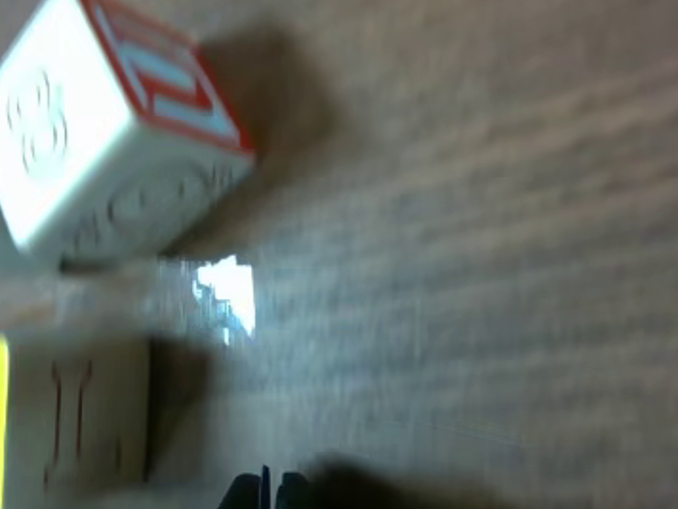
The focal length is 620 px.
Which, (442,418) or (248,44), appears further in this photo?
(248,44)

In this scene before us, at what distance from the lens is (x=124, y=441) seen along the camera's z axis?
107 mm

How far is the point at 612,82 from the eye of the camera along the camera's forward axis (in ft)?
0.263

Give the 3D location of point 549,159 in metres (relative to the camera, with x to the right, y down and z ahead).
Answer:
(0.027, -0.012, 0.083)

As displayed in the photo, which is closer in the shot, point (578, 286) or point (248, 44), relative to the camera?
point (578, 286)

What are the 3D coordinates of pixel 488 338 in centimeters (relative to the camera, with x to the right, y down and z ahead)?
(2.0, 1.1, 8.4)

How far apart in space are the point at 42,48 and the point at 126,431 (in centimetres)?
6.6

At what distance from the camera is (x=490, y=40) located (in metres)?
0.088

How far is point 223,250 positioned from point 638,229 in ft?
0.207

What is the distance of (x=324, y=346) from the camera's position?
3.79 inches

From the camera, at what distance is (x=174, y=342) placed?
4.38 inches

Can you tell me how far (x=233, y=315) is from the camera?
105 millimetres

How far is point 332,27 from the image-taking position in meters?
0.100

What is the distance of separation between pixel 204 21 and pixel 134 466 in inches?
3.28

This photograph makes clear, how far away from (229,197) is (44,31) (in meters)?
0.039

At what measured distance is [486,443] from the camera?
0.274 ft

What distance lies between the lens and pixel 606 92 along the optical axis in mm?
80

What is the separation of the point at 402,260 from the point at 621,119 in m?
0.033

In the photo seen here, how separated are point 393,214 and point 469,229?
12 mm

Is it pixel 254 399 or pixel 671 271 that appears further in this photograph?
pixel 254 399

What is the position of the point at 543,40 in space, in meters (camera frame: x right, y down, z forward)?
(0.026, -0.028, 0.084)
